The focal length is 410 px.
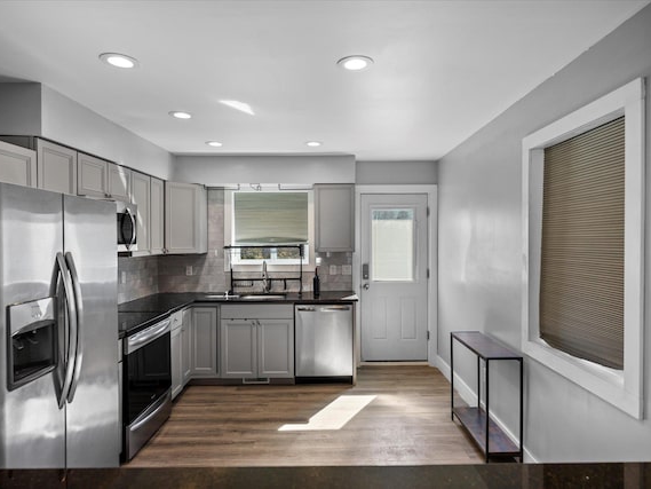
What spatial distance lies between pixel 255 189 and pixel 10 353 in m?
3.48

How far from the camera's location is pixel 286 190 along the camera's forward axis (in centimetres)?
492

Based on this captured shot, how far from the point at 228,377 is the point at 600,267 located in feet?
11.6

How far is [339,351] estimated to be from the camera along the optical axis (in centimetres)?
428

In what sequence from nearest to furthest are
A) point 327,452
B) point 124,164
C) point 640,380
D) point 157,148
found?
point 640,380
point 327,452
point 124,164
point 157,148

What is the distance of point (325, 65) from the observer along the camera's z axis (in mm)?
2231

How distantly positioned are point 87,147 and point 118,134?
47 cm

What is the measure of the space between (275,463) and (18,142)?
101 inches

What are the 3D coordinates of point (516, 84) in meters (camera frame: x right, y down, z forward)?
(1.17, -0.98, 2.50)

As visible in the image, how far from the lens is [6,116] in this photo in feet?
8.12

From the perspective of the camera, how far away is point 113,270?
2311 millimetres

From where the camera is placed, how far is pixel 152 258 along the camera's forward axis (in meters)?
4.72

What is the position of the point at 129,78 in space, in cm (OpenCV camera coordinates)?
(-114, -96, 242)

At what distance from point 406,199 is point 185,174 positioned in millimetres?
2564

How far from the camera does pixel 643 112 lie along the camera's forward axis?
1.66 m

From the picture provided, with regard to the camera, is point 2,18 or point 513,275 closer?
point 2,18

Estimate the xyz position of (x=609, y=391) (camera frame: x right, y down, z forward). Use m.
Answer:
(1.31, 0.68, 1.88)

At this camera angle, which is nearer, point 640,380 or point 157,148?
point 640,380

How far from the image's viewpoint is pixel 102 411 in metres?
2.19

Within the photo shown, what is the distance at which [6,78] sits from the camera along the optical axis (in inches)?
94.9

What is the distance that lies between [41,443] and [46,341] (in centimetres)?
41

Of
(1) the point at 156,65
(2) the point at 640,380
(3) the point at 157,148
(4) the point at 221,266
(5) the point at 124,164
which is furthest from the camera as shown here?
(4) the point at 221,266

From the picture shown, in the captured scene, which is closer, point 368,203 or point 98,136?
point 98,136
